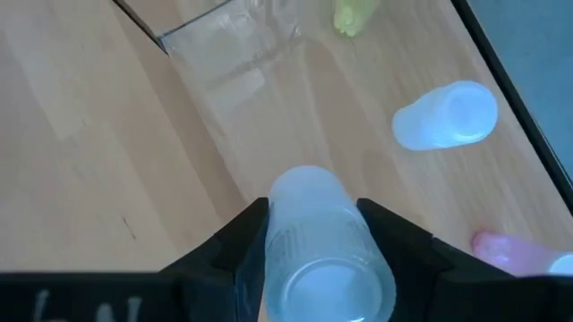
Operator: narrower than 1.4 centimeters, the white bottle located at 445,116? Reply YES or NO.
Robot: NO
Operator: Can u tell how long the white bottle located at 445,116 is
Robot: 6.5 centimeters
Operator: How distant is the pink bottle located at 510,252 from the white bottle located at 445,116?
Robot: 9.2 centimeters
